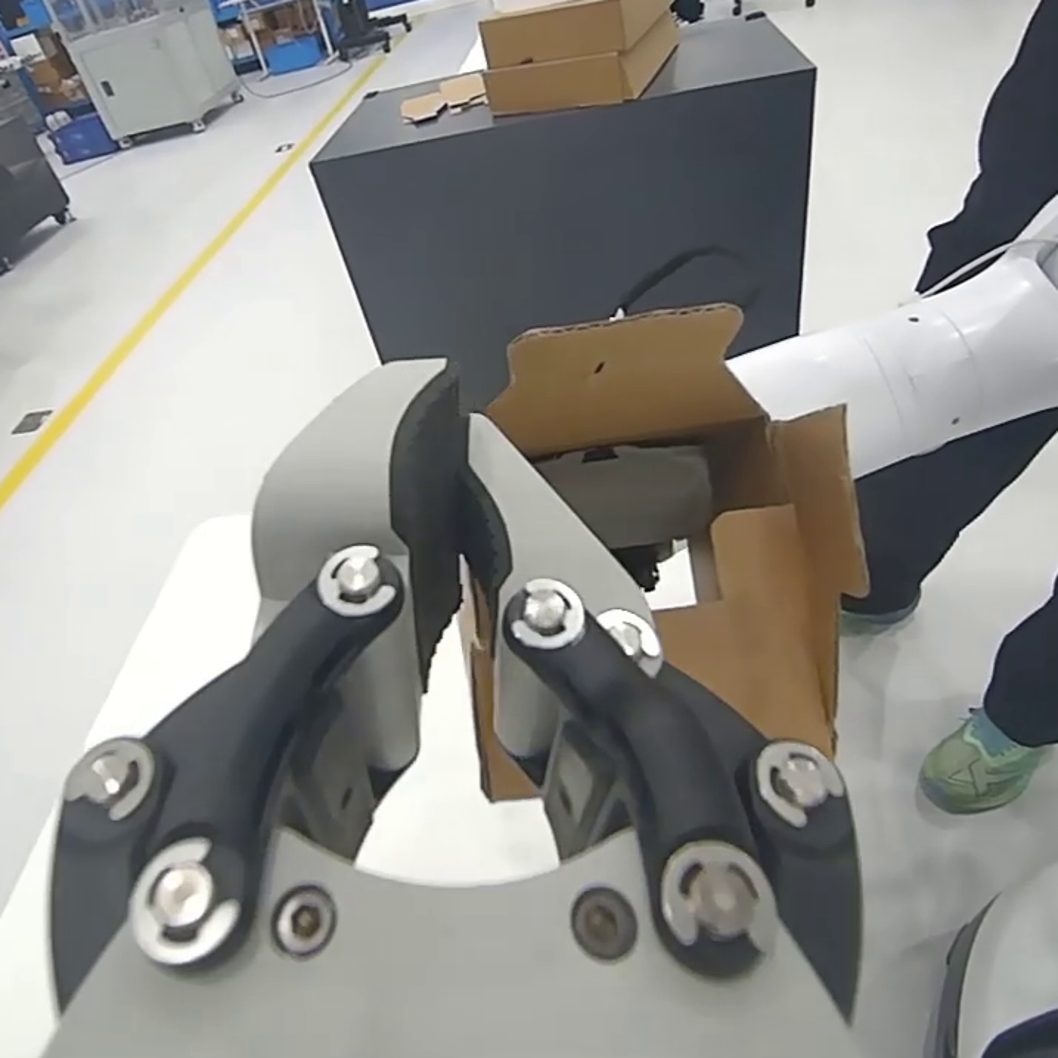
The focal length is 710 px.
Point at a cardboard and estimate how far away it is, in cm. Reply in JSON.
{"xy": [757, 638], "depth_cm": 16.1}
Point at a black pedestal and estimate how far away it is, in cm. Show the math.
Pixel: (475, 226)
Edge pixels: (346, 266), (809, 170)
Apparent size = √((809 − 346)² + (266 − 170)²) = 473 px
True size ≈ 70.7 cm
Depth = focal length × true size ÷ apparent size = 710 × 70.7 ÷ 473 = 106.1 cm
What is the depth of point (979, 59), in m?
3.037
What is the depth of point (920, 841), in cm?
98.4
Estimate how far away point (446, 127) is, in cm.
105.2
